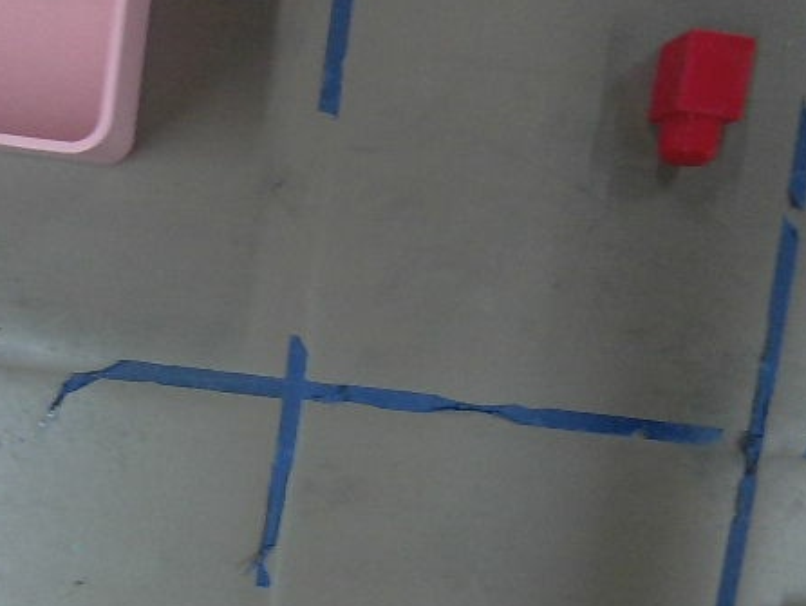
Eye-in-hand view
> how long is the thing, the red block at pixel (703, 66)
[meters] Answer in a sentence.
Tip to tip, the red block at pixel (703, 66) measures about 0.059 m.
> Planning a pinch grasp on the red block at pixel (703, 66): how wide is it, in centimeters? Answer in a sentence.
The width across the red block at pixel (703, 66) works out to 4.0 cm.
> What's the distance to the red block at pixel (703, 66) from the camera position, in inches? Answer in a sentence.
Seen from the camera, the red block at pixel (703, 66) lies at a depth of 14.9 in.
